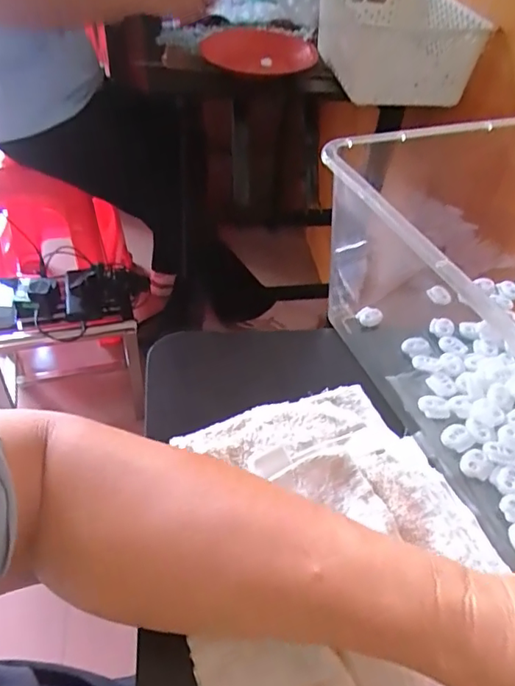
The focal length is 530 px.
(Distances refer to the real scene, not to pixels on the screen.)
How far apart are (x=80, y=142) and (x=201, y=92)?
10.86 inches

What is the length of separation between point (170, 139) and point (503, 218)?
0.65m

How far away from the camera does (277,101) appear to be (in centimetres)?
100.9

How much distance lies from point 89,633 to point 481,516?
52.9cm

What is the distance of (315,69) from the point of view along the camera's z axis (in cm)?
92.8

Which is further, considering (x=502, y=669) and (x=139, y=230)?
(x=139, y=230)

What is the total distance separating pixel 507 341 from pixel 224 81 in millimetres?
718

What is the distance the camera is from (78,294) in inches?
43.86

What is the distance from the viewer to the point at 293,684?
238 millimetres

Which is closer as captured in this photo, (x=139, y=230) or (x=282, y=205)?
(x=282, y=205)

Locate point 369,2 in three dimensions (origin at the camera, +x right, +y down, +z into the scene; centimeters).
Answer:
(21.2, -64.5, 102.9)

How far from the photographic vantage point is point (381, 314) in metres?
0.46

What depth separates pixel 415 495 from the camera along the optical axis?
0.32m

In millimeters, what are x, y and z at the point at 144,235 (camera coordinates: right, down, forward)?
(-371, -350, 1723)

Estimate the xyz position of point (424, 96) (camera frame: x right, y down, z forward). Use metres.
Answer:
(0.265, -0.390, 0.860)

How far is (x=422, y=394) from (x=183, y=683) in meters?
0.25

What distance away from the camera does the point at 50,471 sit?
0.844 ft

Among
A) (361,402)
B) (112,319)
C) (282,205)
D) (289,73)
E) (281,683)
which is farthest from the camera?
(282,205)

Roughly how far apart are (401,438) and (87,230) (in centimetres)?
121.2

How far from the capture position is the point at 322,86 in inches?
37.67

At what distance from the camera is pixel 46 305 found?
1074 mm

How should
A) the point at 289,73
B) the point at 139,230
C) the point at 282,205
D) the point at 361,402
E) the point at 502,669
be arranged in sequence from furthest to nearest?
1. the point at 139,230
2. the point at 282,205
3. the point at 289,73
4. the point at 361,402
5. the point at 502,669

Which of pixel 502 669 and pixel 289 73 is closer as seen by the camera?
pixel 502 669
